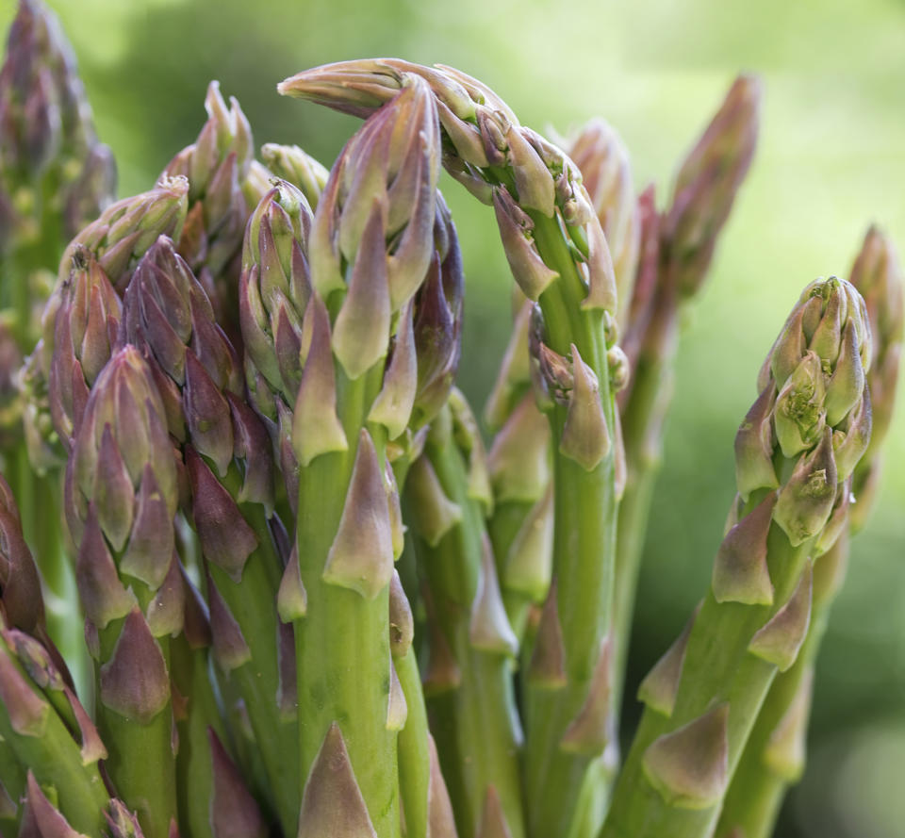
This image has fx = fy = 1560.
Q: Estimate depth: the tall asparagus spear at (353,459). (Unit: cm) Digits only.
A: 20
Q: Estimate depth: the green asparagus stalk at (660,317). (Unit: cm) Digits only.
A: 28
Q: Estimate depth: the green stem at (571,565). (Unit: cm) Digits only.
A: 23
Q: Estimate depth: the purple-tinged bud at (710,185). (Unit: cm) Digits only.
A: 28
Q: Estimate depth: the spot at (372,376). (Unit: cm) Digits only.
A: 20
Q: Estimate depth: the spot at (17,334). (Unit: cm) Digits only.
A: 28
